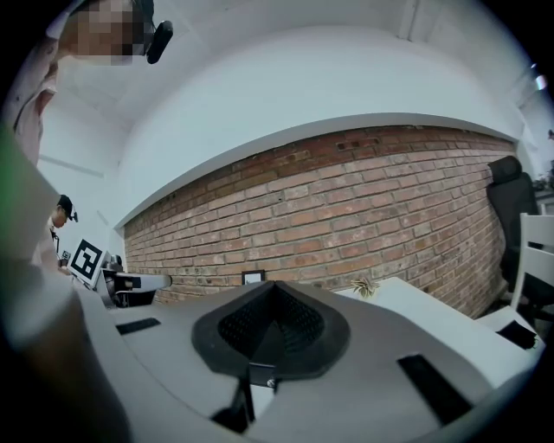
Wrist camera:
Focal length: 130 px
Identify the one closer to the camera: the point at (x=220, y=177) or the point at (x=265, y=260). Answer in JSON.
Answer:
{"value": "point at (x=265, y=260)"}
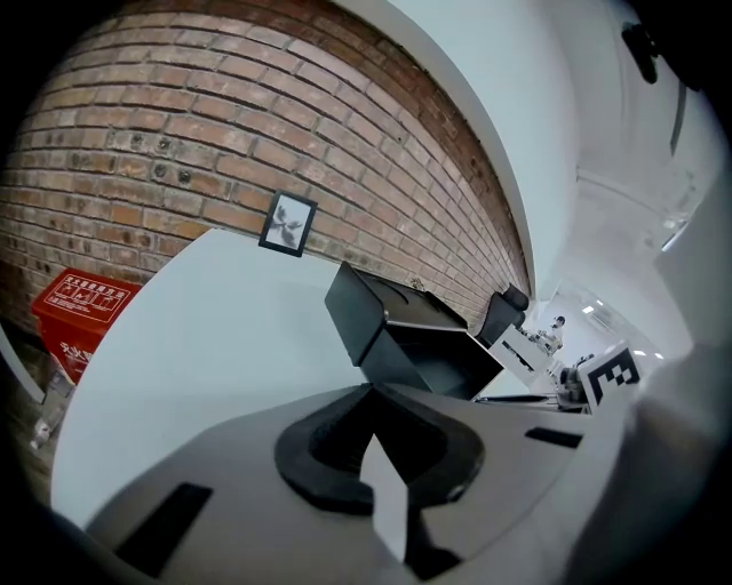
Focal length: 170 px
Identify the one closer to the camera: the point at (x=219, y=229) or the point at (x=515, y=203). Answer in JSON.
Answer:
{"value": "point at (x=219, y=229)"}
